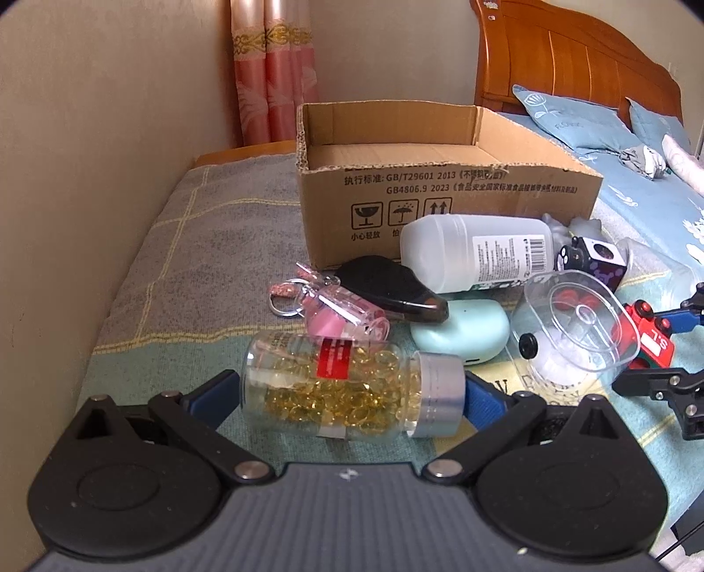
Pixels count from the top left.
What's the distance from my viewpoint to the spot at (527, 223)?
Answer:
Approx. 0.175 m.
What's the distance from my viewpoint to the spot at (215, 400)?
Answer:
Approx. 0.114 m.
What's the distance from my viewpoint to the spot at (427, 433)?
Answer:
Approx. 0.129 m.
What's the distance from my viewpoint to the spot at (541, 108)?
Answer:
Approx. 0.981 m.
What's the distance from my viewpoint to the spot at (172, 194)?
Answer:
Approx. 0.342 m.
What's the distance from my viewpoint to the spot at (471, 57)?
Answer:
Approx. 1.108 m.
